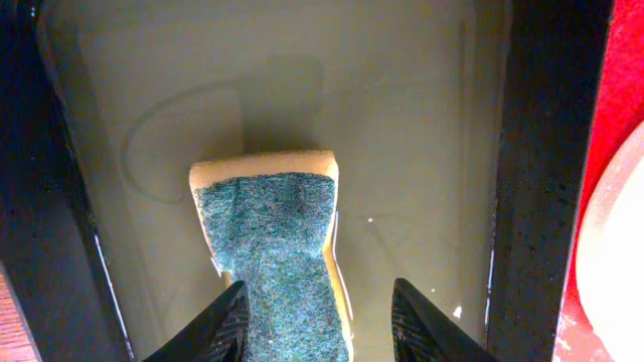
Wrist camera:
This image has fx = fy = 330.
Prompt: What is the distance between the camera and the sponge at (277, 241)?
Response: 0.117 meters

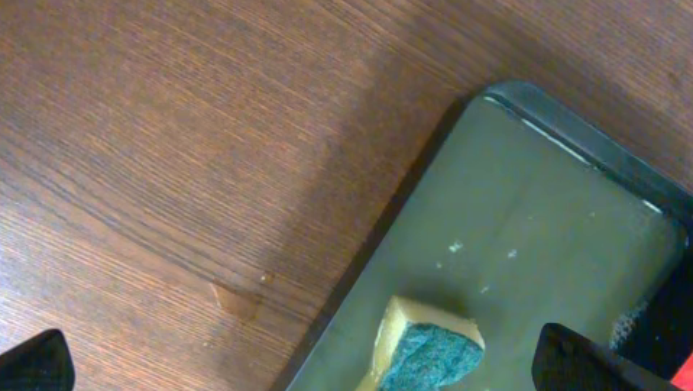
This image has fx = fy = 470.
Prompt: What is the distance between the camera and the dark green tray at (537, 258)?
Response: 0.293 meters

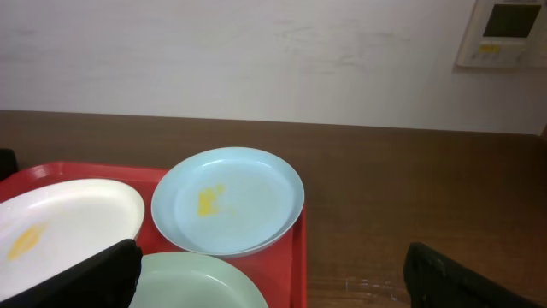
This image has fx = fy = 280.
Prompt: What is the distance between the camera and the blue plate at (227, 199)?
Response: 0.361 meters

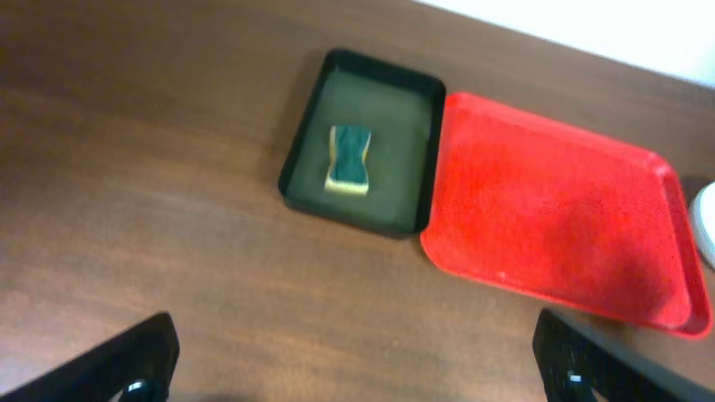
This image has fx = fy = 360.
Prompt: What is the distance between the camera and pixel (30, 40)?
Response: 0.488 meters

